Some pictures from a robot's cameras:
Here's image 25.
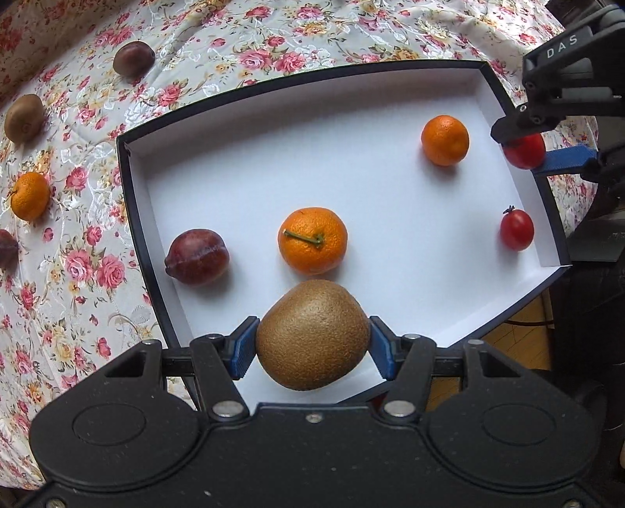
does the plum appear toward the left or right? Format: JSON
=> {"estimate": "left"}
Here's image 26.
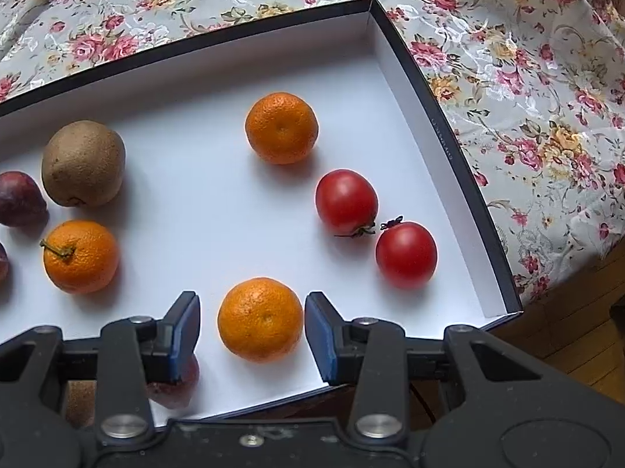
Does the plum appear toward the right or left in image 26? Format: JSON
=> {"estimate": "left"}
